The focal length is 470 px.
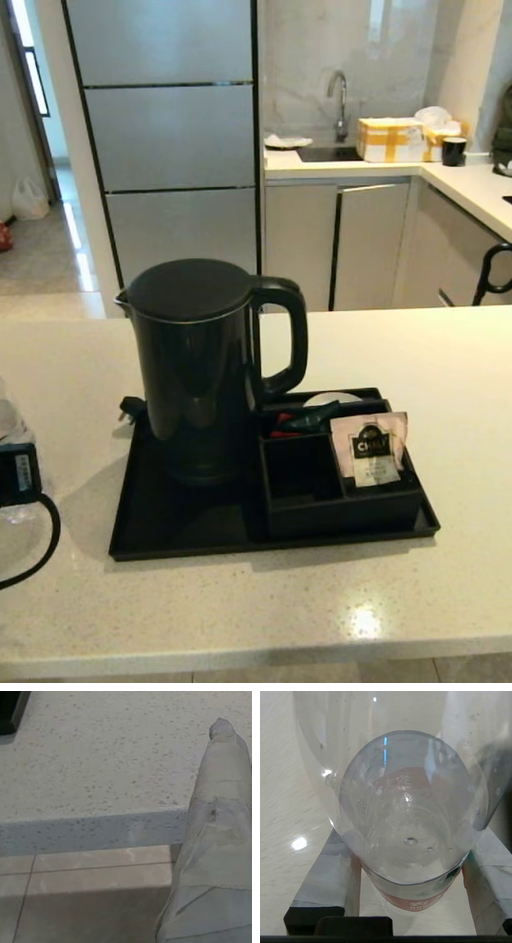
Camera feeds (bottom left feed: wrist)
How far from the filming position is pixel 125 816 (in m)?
0.340

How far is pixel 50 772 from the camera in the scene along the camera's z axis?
14.68 inches

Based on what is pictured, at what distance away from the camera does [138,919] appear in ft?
4.405

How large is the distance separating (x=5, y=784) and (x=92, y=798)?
0.071 m

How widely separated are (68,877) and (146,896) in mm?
257

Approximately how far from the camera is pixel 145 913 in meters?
1.347

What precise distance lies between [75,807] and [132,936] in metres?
1.024

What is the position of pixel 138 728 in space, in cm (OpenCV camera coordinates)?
(1.1, -7.4, 39.2)

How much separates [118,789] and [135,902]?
1.063 m

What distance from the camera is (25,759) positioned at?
38.7cm

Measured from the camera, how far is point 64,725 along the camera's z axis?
0.408 m

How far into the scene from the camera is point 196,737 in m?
0.374

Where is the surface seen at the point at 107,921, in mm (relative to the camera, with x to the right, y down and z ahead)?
(-45, 291, 1358)

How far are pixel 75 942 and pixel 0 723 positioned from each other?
1.026 m

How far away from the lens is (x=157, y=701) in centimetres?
41.3

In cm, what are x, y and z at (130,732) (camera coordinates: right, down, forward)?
(0.4, -7.0, 39.1)

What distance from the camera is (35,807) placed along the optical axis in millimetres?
354
